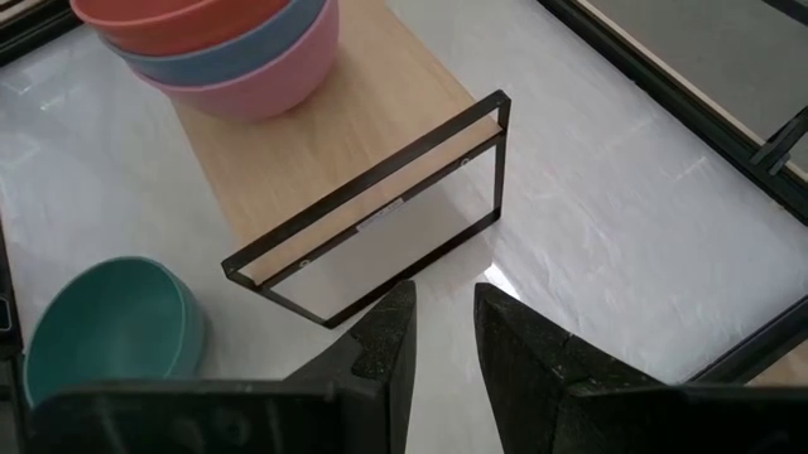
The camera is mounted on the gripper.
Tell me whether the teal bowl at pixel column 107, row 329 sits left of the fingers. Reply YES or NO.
YES
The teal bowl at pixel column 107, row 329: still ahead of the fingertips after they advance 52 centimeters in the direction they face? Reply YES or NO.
NO
